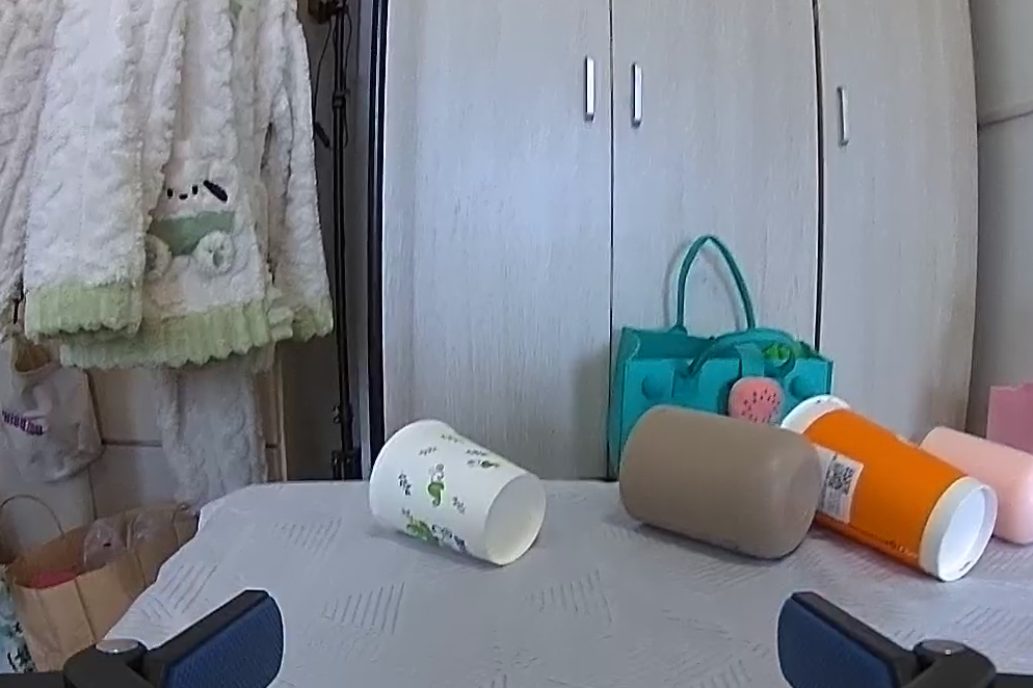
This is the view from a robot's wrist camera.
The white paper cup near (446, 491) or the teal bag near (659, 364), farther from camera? the teal bag
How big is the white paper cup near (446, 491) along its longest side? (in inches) approximately 3.9 inches
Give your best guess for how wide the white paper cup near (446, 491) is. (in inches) approximately 2.3 inches
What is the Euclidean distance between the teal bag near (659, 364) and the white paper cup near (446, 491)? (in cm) approximately 60.0 centimetres
